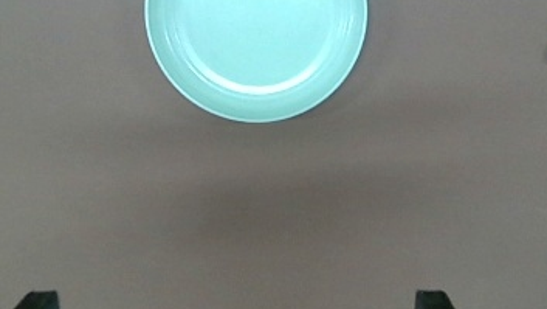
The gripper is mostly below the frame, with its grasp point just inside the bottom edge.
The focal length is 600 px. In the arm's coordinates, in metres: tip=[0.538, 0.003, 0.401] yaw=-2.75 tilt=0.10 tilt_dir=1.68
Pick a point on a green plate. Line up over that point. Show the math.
Green plate: at (258, 11)
Going straight down, the gripper lands at: (278, 63)
Offset right in the image ≈ -0.018 m
Offset up in the image ≈ 0.048 m
Image right, in the arm's axes = (cos(yaw), sin(yaw)) = (cos(-2.75), sin(-2.75)) = (-0.924, -0.382)
Image up, in the arm's axes = (-sin(yaw), cos(yaw)) = (0.382, -0.924)
Move = offset right · image right + offset up · image up = -0.018 · (-0.924, -0.382) + 0.048 · (0.382, -0.924) = (0.035, -0.037) m
Target = tip + move = (0.538, 0.003) + (0.035, -0.037) = (0.573, -0.034) m
Length of the move = √(0.035² + (-0.037)²) = 0.051 m
Lined up before the move (within 0.02 m)? 0.051 ≥ 0.02, so no
